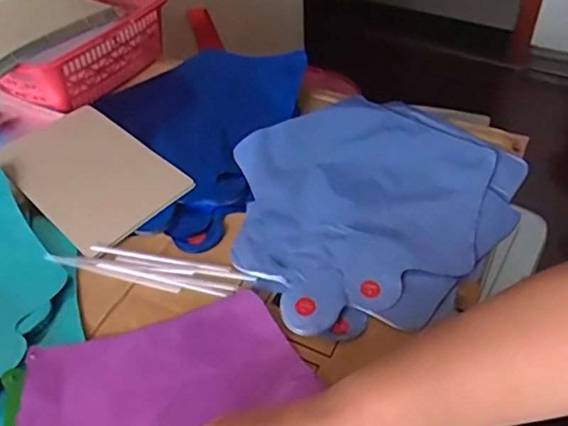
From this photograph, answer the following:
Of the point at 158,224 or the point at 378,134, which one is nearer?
the point at 158,224

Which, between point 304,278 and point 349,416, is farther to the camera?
point 304,278

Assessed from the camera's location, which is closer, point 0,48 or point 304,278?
point 304,278

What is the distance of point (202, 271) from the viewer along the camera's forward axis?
0.46 m

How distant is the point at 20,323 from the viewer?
16.72 inches

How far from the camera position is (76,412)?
0.37 m

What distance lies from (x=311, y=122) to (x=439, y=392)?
34.2 cm

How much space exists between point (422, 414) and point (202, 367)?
171 mm

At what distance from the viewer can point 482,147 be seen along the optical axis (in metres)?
0.56

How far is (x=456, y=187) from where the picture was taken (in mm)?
521

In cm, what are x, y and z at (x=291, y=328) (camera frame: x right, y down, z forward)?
(0.6, 8.4, 42.1)

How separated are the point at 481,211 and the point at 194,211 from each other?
0.25 meters

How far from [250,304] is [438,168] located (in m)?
0.23

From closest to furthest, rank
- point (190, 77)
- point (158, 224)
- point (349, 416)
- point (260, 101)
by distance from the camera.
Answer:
1. point (349, 416)
2. point (158, 224)
3. point (260, 101)
4. point (190, 77)

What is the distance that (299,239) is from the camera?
477mm

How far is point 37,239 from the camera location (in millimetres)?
487

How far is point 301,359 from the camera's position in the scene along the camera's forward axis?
0.41 metres

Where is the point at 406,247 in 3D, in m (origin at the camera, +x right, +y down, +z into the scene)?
(0.100, 0.028, 0.468)

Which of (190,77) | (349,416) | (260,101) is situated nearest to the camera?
(349,416)

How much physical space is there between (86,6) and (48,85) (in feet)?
0.47

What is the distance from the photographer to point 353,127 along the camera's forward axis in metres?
0.58

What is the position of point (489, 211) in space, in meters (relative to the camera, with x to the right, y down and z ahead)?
(0.181, -0.002, 0.505)

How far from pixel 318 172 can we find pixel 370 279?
0.13 m
